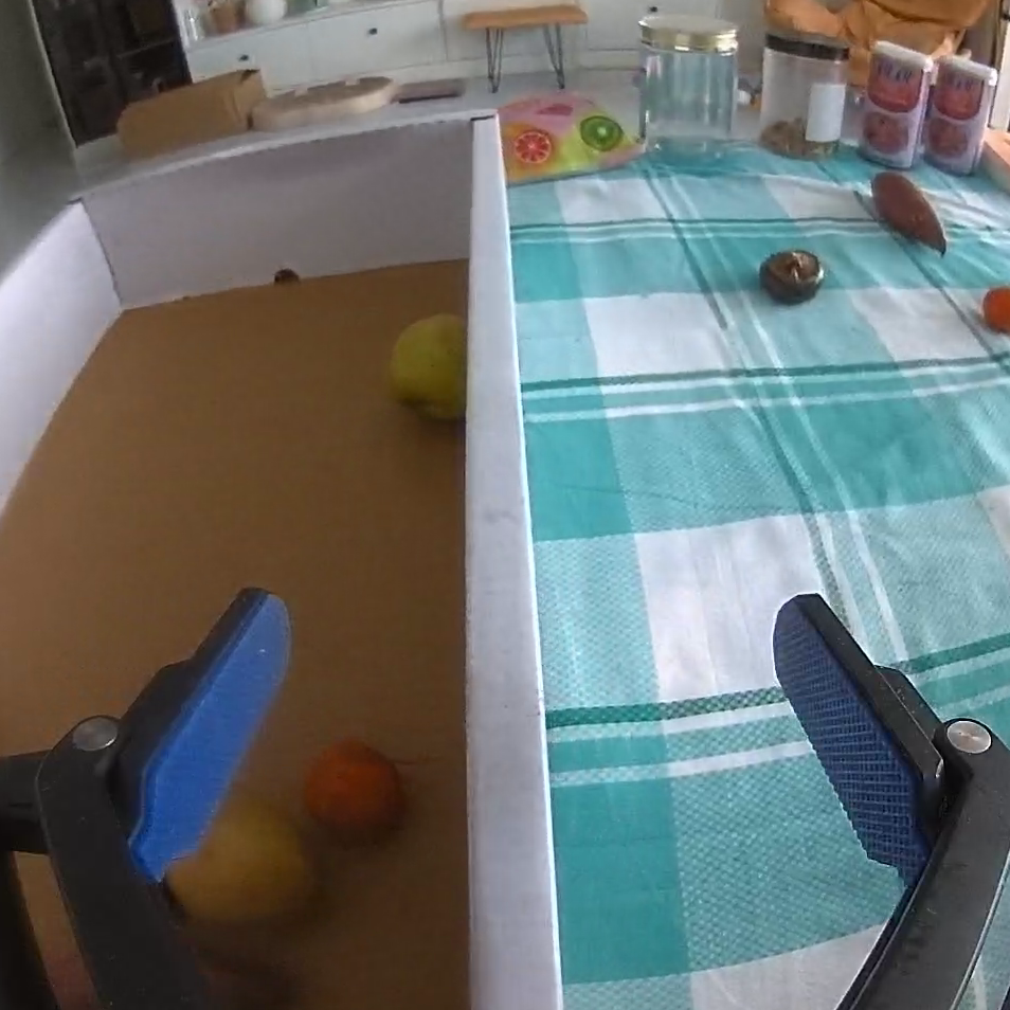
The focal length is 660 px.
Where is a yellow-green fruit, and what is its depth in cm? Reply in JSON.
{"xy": [432, 365], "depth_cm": 29.7}
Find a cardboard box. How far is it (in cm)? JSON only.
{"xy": [217, 457], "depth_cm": 30.3}
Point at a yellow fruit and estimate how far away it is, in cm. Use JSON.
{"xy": [240, 864], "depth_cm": 13.9}
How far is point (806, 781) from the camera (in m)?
0.186
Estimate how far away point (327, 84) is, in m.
2.460
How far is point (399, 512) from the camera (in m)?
0.275
